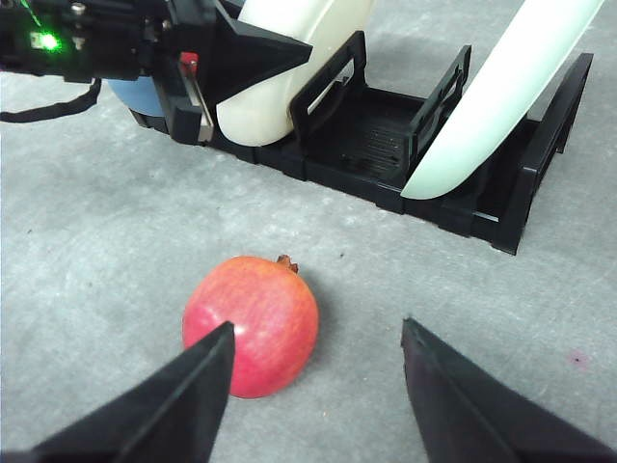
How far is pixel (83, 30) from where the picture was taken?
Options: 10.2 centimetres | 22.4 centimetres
22.4 centimetres

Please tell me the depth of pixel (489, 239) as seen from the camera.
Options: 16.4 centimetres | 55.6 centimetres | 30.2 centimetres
30.2 centimetres

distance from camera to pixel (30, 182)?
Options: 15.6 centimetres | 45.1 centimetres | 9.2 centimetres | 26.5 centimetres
45.1 centimetres

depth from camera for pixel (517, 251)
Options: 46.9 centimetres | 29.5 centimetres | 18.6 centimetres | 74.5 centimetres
29.5 centimetres

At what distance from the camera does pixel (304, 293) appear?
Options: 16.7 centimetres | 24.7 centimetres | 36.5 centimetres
24.7 centimetres

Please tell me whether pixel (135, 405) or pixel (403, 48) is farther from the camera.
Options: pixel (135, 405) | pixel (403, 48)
pixel (403, 48)

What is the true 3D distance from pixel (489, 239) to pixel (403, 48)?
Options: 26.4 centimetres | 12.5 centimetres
26.4 centimetres

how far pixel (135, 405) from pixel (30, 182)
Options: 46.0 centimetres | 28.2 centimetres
46.0 centimetres

